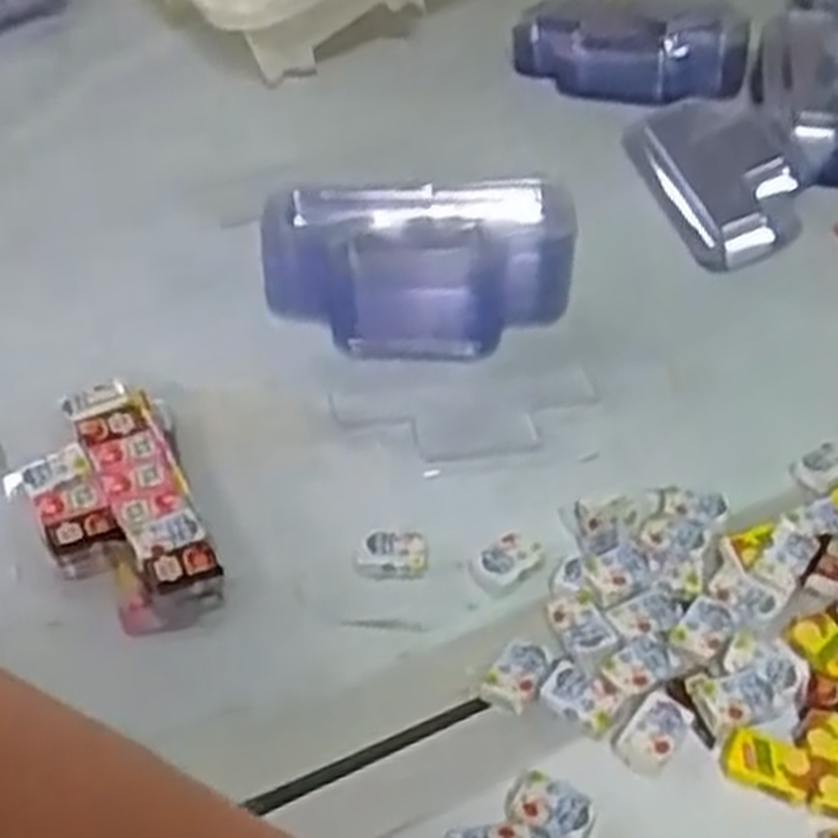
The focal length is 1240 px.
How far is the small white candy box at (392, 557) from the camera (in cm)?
47.0
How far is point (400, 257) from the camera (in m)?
0.54
